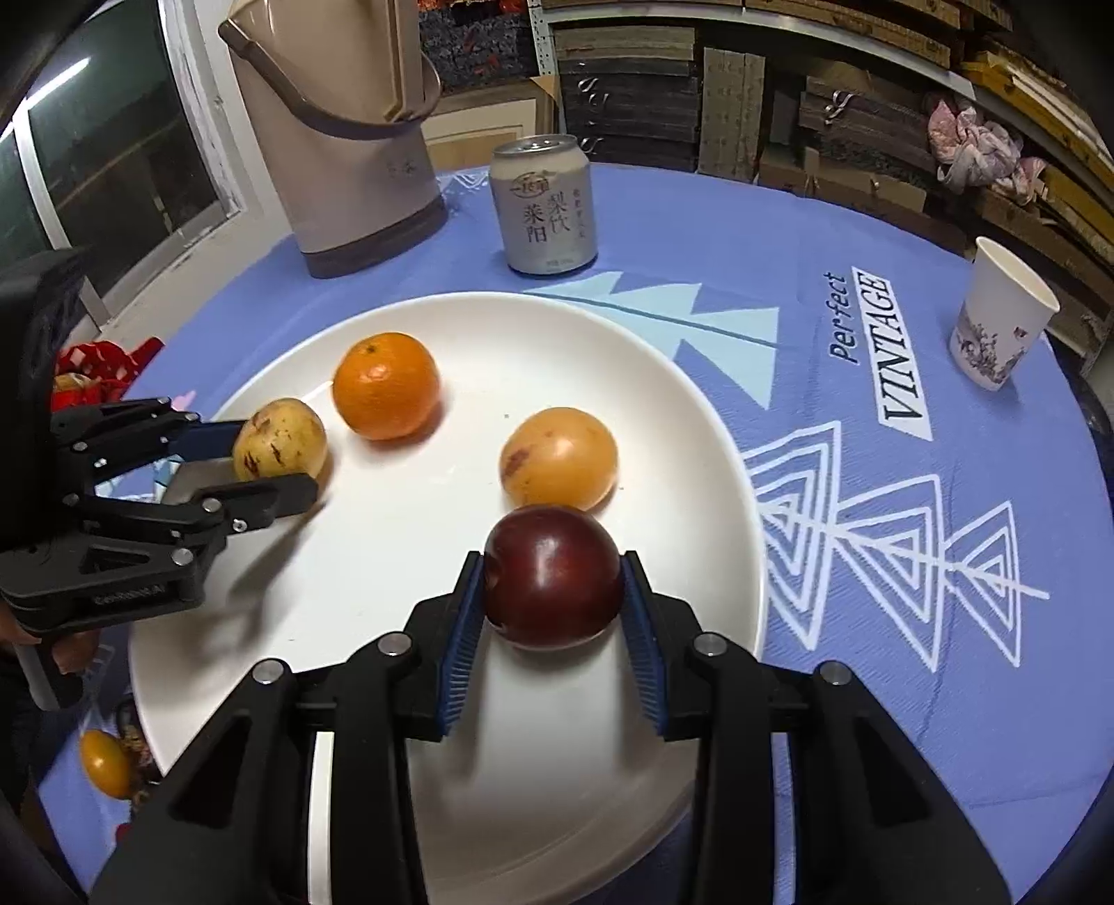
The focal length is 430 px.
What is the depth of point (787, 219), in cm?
29.9
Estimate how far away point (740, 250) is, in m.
0.268
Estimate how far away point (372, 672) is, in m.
0.065
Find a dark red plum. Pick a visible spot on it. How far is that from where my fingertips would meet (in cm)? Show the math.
Where the fingertips would meet: pixel (554, 576), depth: about 12.9 cm
Dark red plum: pixel (553, 575), depth: about 9.9 cm
Forward = object depth - fingertip depth = 9.9 - 12.9 = -3.0 cm
Right of the fingertips: about 0.0 cm
Down from the fingertips: about -0.9 cm
Straight-line distance = sqrt(forward^2 + right^2 + down^2) = sqrt((-3.0)^2 + 0.0^2 + (-0.9)^2) = 3.1 cm
